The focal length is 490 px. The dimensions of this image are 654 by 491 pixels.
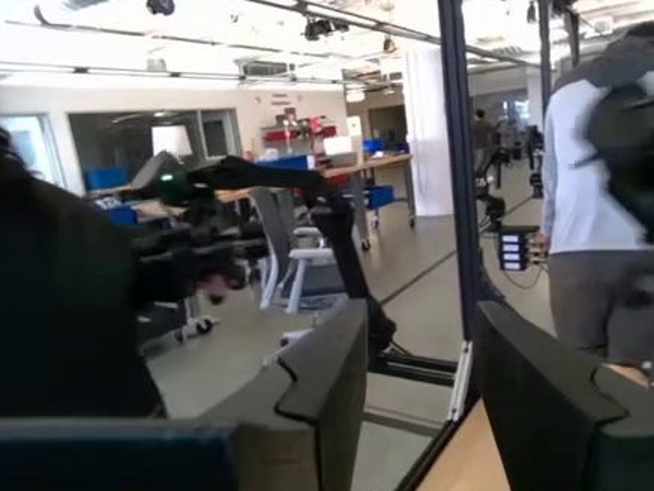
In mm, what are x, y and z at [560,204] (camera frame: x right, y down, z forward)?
(761, -133, 1510)

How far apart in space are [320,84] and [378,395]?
4125 millimetres

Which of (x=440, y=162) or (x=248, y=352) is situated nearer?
(x=248, y=352)

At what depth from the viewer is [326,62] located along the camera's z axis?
5.63m

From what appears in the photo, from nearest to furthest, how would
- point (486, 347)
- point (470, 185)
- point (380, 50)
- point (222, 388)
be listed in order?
point (486, 347), point (470, 185), point (222, 388), point (380, 50)

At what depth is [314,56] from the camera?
220.64 inches

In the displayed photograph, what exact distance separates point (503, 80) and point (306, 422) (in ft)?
18.62

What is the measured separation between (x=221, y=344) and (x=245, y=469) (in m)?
3.61

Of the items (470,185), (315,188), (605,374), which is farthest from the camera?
(315,188)

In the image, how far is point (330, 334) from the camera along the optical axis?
0.283 ft

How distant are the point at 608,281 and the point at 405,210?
4.95 meters

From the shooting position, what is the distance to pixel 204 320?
377.9 centimetres

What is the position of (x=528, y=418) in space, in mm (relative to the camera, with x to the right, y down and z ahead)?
(33, 28, 76)

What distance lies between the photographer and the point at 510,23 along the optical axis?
4.94 m

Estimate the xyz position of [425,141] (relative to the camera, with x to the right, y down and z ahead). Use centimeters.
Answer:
(117.9, -123.6, 569.5)

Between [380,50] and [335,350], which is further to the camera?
[380,50]

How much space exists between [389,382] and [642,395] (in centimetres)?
273.4

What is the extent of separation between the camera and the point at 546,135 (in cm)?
162.7

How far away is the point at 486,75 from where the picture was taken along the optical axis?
5.09 metres

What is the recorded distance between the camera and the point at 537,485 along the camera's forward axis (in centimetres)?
7.4

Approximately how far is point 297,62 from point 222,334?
3.35m

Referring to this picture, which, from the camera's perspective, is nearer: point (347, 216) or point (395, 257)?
point (347, 216)

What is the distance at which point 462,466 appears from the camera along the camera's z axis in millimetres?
751
